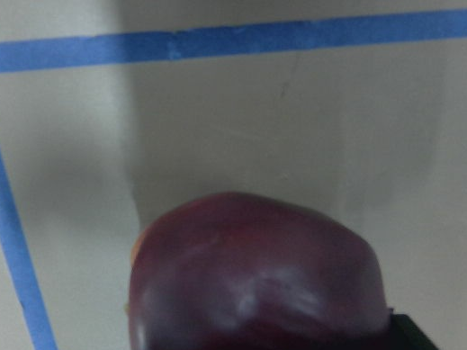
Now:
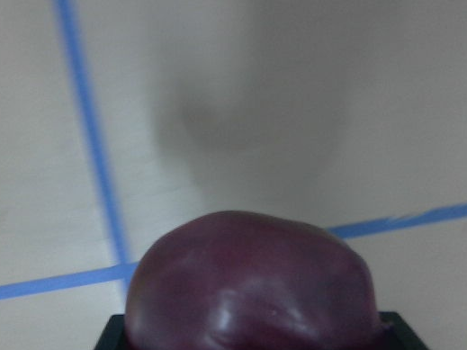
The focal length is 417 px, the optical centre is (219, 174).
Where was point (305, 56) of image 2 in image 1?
out of view
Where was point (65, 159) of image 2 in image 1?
out of view
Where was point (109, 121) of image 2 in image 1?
out of view
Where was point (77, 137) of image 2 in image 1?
out of view
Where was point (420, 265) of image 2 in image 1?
out of view
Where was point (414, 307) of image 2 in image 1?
out of view
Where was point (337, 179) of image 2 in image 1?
out of view
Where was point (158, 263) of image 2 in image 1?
moved
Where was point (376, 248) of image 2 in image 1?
out of view
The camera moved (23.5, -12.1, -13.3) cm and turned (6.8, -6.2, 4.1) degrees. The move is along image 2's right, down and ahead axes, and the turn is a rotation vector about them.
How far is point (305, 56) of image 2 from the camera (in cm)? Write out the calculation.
Same point in image 1: out of view, so can't triangulate
Depth by eye ≈ 24.4 cm
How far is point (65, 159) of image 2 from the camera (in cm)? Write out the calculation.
Same point in image 1: out of view, so can't triangulate
Depth by eye ≈ 25.7 cm
